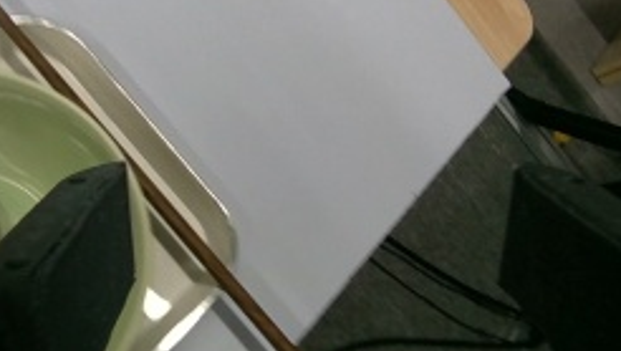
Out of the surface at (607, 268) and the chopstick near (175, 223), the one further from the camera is the chopstick near (175, 223).
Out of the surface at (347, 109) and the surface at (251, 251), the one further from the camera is the surface at (347, 109).
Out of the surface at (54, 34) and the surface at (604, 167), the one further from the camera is the surface at (604, 167).
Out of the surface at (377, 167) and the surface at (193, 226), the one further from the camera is the surface at (377, 167).
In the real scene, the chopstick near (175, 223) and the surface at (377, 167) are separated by 13 centimetres, point to point.
